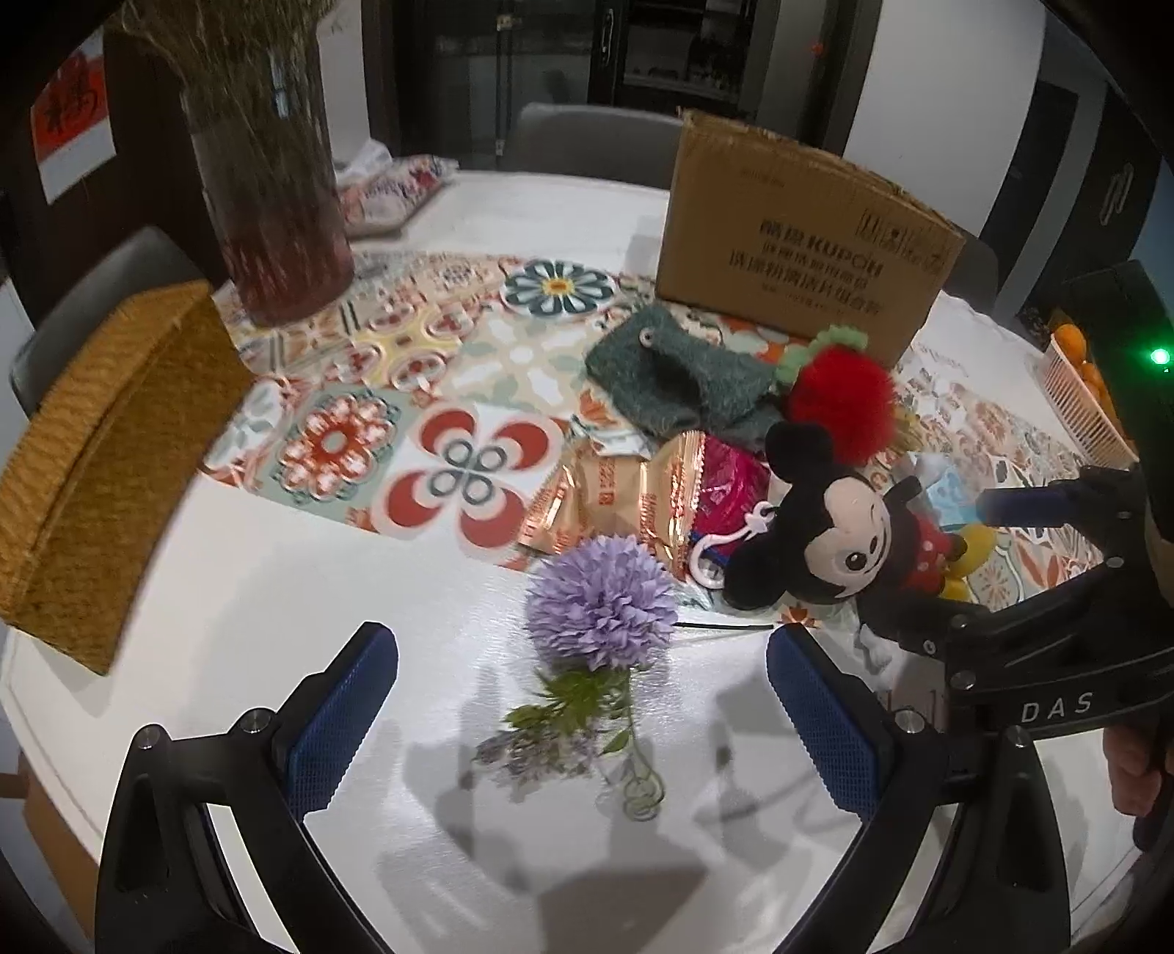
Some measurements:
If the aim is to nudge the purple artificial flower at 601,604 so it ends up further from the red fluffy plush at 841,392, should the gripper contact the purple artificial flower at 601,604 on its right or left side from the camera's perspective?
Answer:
Right.
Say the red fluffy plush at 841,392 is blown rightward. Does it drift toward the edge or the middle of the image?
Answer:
The edge.
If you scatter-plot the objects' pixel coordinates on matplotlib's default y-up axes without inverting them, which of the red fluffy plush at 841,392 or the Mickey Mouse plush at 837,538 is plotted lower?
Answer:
The red fluffy plush.
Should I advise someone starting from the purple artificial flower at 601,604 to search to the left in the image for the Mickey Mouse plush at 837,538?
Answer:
No.
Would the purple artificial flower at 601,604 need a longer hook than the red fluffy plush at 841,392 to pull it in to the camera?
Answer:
No.
